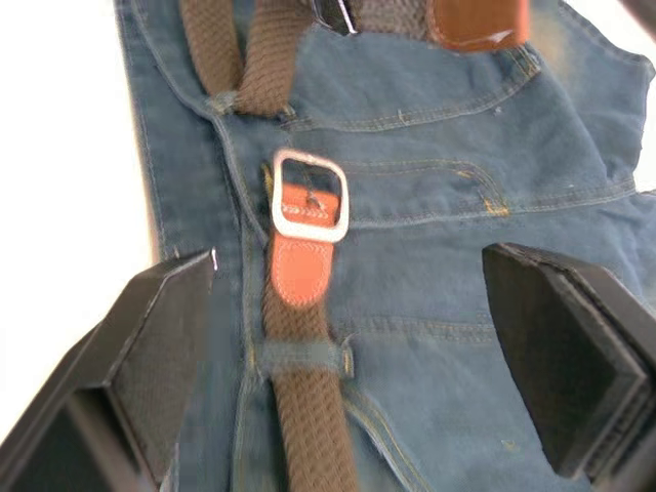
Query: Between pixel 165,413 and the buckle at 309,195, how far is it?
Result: Around 0.143 m
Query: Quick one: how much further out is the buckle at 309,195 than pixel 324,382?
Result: Around 0.029 m
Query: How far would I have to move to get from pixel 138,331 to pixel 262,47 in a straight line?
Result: Around 0.182 m
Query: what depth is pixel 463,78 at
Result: Around 0.319 m
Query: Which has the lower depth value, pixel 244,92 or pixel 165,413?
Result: Pixel 165,413
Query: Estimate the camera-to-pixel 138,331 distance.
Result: Around 0.064 m
